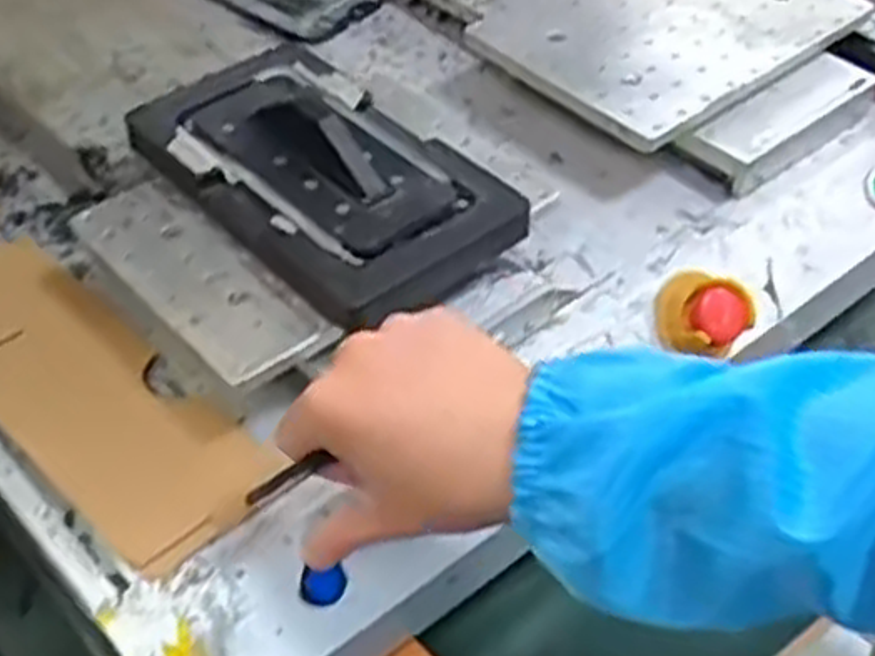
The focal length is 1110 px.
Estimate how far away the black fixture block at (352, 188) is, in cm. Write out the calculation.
Endpoints: (208, 74), (456, 292)
Actual size ≈ 16.3 cm
Apparent size = sqrt((456 - 208)^2 + (292 - 74)^2) = 330 px
Depth = focal length * actual size / apparent size = 1110 * 16.3 / 330 = 54.8 cm
